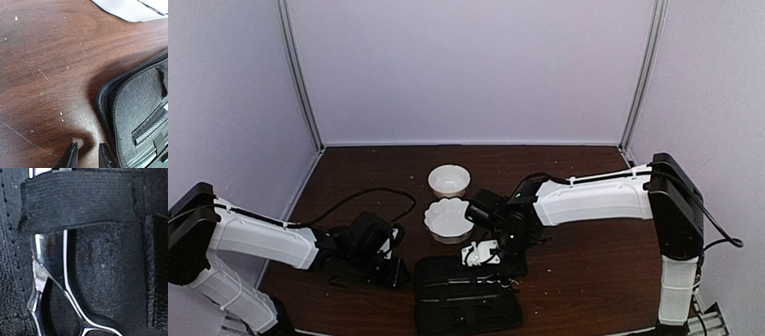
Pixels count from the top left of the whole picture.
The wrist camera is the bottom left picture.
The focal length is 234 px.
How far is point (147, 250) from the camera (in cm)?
8.8
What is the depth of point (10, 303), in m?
0.09
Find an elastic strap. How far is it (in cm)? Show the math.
Position in the image: (80, 199)
Edges: (22, 204), (143, 196)
Apparent span = sqrt((143 - 22)**2 + (204 - 196)**2) = 121 px
True span ~ 4.2 cm
Depth = focal length * true span / apparent span = 234 * 4.2 / 121 = 8.1 cm
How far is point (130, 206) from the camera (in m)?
0.08
